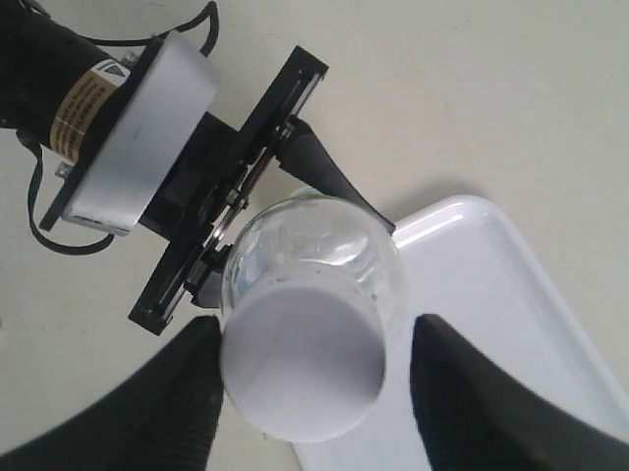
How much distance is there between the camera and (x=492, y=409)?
0.08 m

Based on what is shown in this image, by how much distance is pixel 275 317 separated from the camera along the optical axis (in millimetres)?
101

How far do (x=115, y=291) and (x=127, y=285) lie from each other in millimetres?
10

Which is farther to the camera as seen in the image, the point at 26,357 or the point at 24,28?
the point at 26,357

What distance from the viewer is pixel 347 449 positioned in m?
0.31

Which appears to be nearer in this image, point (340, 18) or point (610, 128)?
point (610, 128)

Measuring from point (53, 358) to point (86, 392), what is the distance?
39mm

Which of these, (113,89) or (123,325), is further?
(123,325)

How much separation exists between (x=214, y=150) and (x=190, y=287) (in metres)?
0.07

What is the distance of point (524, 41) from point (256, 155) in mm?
259

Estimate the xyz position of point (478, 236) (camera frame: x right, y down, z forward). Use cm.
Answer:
(11.5, 1.4, 33.8)

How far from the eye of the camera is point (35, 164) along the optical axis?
414 mm

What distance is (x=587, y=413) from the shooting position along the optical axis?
297mm

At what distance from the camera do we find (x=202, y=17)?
16.96 inches

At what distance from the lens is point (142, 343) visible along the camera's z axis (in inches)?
13.99

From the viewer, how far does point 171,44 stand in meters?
0.16

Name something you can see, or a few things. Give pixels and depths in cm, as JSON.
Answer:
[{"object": "bottle cap", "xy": [303, 364], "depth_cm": 10.2}]

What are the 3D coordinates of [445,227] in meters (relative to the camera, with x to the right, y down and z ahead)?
(0.094, 0.007, 0.344)
